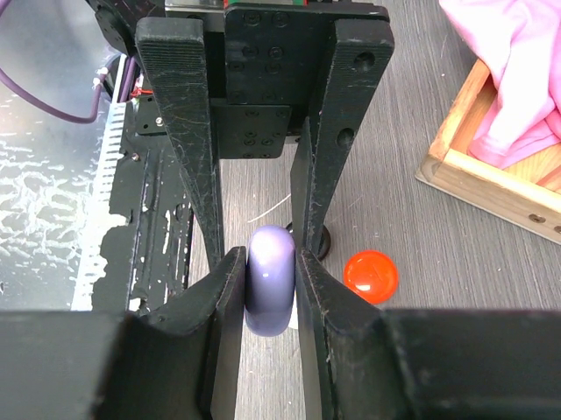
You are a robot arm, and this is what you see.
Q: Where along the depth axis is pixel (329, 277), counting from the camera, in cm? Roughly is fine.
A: 10 cm.
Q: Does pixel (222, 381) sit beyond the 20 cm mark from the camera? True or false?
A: False
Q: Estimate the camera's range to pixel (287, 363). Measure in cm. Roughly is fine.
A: Its depth is about 32 cm.
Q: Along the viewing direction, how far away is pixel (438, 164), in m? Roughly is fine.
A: It's about 0.31 m away.
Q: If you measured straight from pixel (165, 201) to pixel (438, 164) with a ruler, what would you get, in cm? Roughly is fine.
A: Looks like 29 cm.
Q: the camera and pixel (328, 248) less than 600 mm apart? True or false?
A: True
